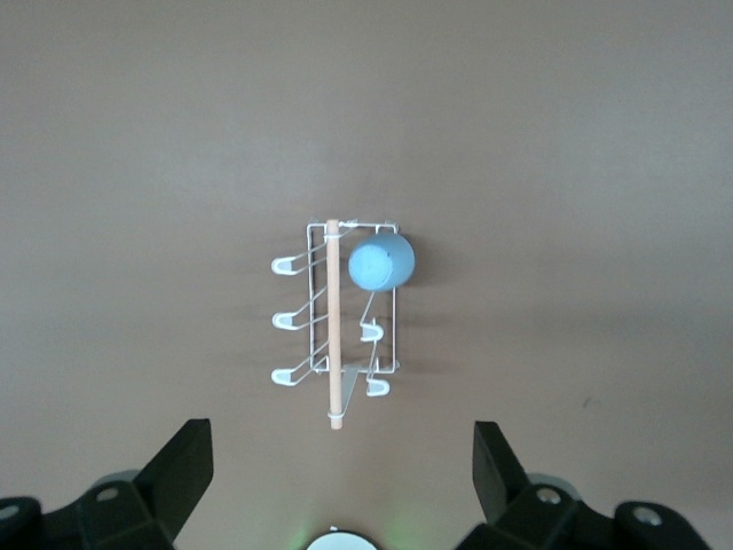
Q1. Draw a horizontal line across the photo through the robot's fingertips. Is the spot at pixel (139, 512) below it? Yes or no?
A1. yes

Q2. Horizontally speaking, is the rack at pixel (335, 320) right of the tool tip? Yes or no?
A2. no

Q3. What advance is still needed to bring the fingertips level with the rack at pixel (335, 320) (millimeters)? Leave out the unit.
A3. 350

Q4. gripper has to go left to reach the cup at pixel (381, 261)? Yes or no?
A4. no

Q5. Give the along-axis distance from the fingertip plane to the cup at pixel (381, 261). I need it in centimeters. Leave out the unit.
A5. 35.2

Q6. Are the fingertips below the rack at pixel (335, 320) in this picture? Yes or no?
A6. yes

